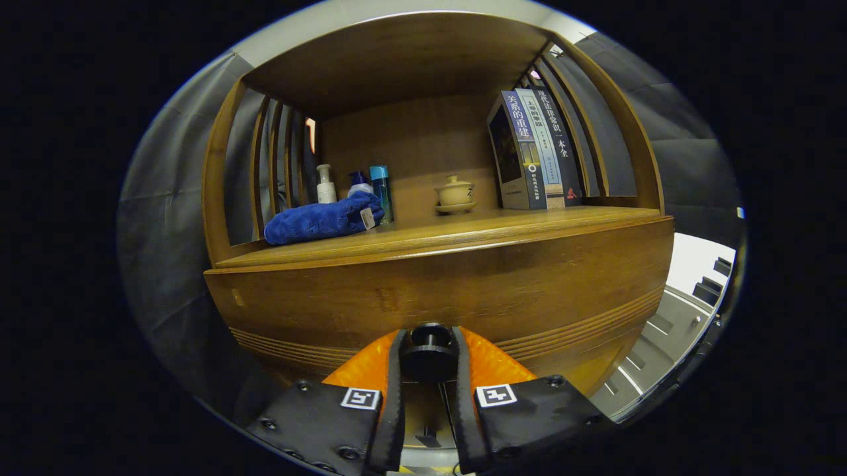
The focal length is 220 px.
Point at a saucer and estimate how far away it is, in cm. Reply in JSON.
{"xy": [448, 209], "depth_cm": 42.1}
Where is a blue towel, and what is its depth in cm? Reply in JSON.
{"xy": [319, 220], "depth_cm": 27.0}
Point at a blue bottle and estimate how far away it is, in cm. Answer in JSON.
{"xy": [378, 170], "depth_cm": 43.7}
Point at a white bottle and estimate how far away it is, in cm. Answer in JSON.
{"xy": [325, 187], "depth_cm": 44.9}
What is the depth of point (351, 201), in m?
0.314
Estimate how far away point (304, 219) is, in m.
0.273
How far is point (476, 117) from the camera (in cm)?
46.0
